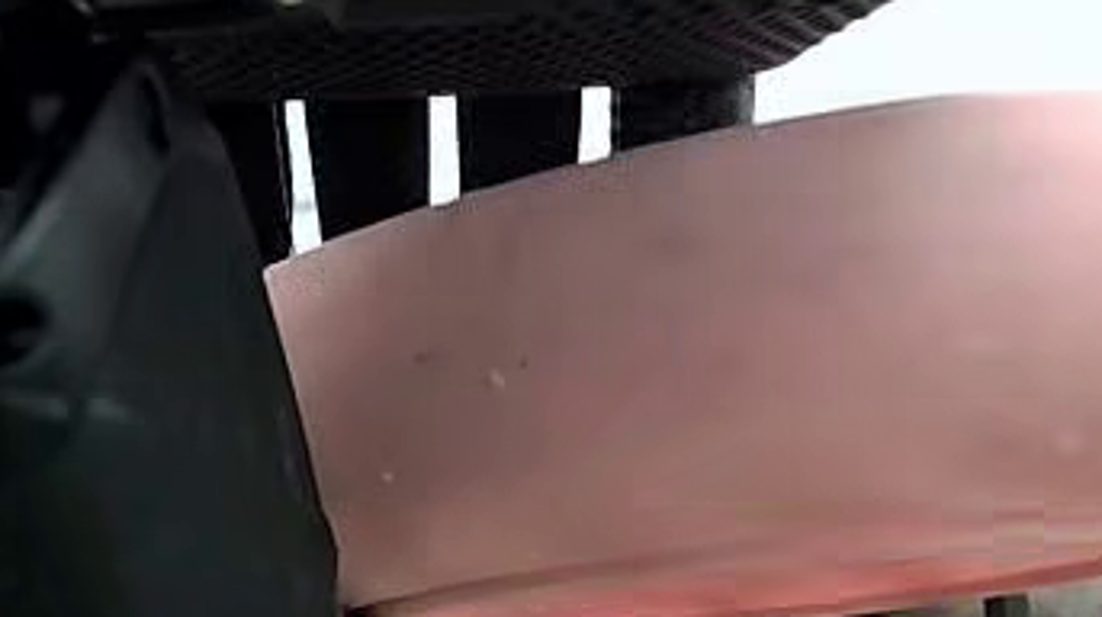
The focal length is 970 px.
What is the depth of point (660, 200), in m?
0.10
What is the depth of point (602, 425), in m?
0.10
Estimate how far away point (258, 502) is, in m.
0.07
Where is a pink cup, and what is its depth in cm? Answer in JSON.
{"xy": [846, 348], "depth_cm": 9.1}
